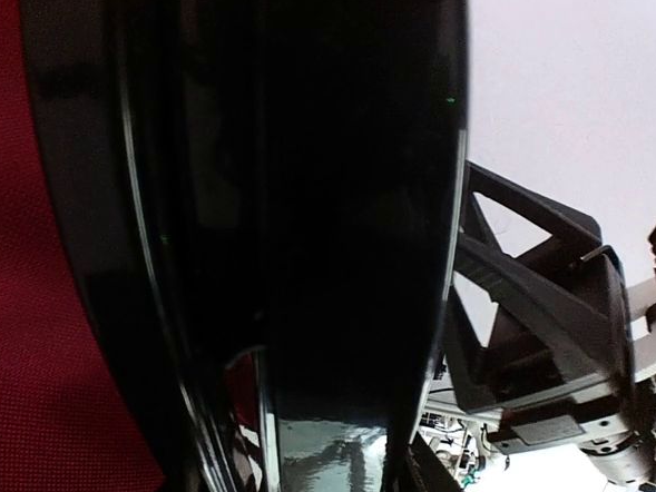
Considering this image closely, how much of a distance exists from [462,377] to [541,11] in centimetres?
75.4

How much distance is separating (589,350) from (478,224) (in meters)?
0.081

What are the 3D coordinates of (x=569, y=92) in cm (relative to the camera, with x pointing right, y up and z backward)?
(46.4, 28.6, -58.2)

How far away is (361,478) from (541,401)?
9.0 cm

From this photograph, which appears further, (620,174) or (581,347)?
(620,174)

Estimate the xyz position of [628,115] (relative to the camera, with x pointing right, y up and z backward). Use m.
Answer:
(0.574, 0.241, -0.534)

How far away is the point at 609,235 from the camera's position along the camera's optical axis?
0.605 m

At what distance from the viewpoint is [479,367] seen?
0.450 ft

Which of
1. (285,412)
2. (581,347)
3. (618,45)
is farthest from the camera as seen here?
(618,45)

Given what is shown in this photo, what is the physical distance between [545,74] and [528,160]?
176mm

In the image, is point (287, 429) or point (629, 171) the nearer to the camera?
point (287, 429)

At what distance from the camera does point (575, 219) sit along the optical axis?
0.153 meters

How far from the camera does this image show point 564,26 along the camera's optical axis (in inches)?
21.62

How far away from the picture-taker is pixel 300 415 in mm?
62

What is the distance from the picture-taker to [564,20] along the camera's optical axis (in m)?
0.545

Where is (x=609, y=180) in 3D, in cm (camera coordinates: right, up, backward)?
(54.2, 12.0, -58.4)

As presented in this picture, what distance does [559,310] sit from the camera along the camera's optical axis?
0.107 metres

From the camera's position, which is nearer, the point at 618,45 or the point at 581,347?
the point at 581,347

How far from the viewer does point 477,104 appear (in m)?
0.673

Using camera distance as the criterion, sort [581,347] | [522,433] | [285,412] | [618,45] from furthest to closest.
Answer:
[618,45], [522,433], [581,347], [285,412]

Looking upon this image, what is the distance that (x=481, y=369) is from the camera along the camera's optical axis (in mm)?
137

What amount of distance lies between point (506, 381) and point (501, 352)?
0.041ft
